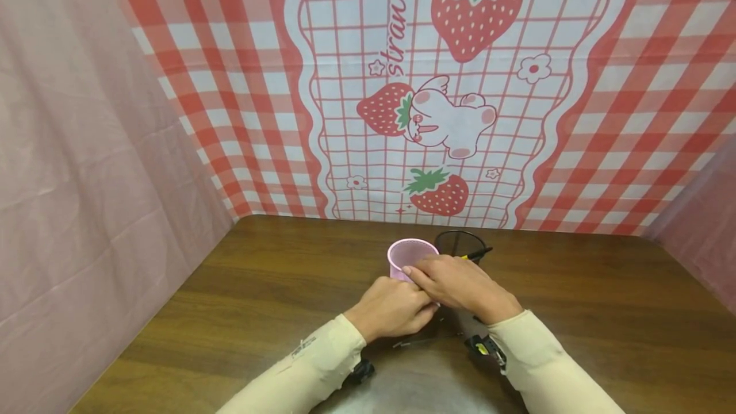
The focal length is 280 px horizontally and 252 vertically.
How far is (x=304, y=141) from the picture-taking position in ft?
1.87

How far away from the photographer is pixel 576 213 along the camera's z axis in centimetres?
61.7

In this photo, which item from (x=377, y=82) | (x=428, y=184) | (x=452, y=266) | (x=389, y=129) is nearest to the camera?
(x=452, y=266)

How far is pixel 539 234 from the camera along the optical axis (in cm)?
66.5

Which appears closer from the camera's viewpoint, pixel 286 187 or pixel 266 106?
pixel 266 106

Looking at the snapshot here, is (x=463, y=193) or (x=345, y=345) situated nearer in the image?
(x=345, y=345)

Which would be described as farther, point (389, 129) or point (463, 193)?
point (463, 193)

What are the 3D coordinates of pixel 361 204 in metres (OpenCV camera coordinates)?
(0.000, -0.005, 0.693)

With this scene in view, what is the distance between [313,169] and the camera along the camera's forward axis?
2.042 ft

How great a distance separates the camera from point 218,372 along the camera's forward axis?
1.385 ft

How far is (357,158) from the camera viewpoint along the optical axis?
1.948 feet

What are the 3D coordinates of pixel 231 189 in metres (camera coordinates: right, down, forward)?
(-0.323, -0.046, 0.695)

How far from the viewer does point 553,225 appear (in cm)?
65.1

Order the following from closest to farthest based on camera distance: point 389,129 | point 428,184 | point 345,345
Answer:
point 345,345 → point 389,129 → point 428,184

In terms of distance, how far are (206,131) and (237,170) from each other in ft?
0.41

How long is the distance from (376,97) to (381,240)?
35.7cm

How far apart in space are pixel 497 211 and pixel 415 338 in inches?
14.52

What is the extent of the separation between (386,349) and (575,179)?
508 mm

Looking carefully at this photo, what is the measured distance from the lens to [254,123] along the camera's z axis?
0.56 m

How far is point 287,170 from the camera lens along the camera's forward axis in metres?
0.64

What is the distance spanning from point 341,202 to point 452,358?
0.42m

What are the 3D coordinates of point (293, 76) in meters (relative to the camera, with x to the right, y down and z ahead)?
(-0.118, -0.249, 0.485)

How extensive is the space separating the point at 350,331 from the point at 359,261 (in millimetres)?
245
